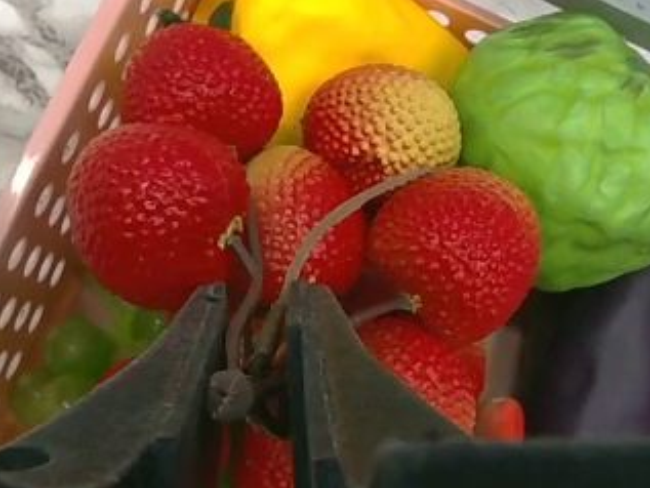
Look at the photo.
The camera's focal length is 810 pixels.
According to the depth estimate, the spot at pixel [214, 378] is 5 inches from the camera.
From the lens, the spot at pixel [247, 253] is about 6 inches away.
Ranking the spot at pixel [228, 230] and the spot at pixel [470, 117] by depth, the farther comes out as the spot at pixel [470, 117].
